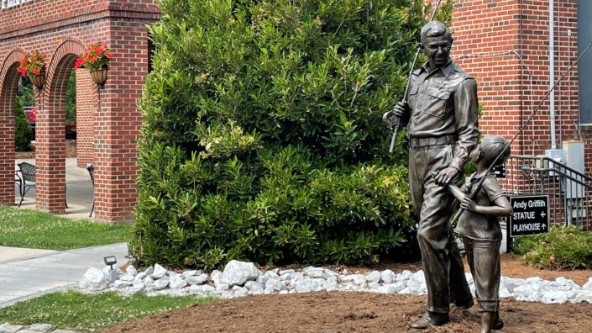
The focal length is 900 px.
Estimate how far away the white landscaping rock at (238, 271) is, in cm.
891.4
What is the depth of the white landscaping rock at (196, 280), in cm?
917.2
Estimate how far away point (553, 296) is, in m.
7.867
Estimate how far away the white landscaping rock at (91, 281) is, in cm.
941.4
